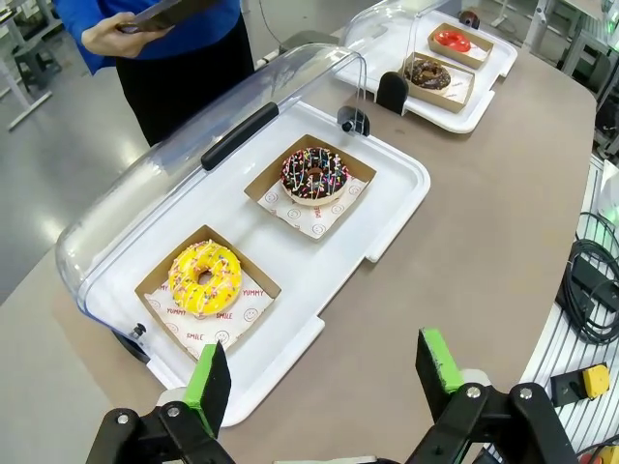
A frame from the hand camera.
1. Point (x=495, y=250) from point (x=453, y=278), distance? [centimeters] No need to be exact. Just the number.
9
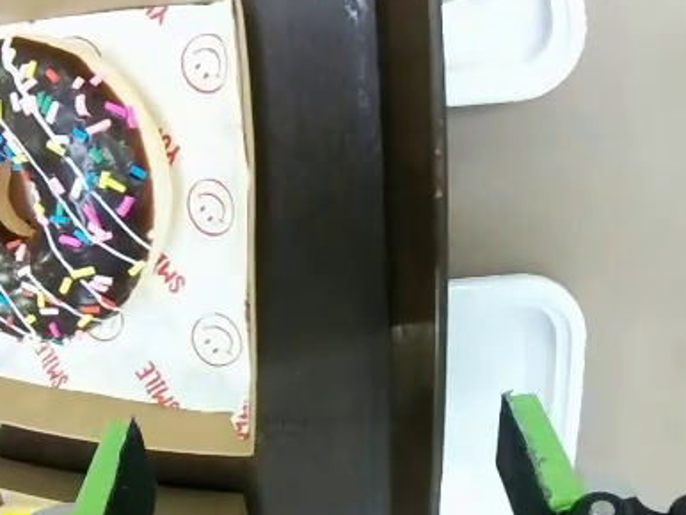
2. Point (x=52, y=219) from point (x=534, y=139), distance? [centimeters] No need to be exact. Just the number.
30
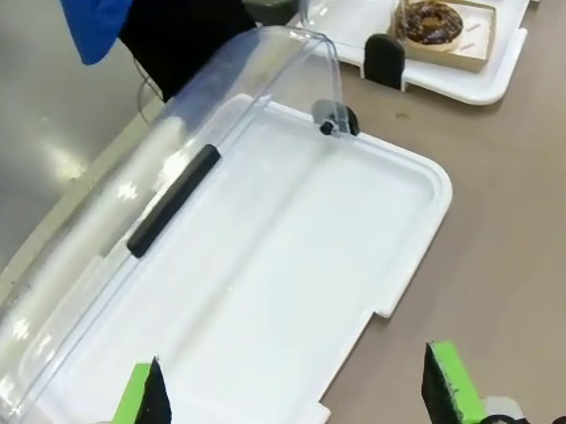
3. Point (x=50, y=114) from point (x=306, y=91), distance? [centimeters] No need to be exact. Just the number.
204
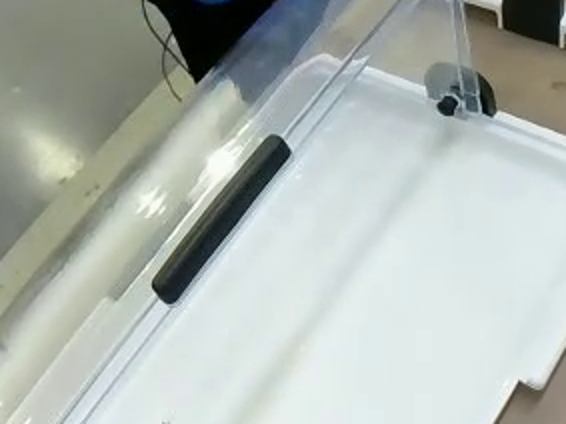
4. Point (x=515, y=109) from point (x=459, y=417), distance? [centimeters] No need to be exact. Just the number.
26
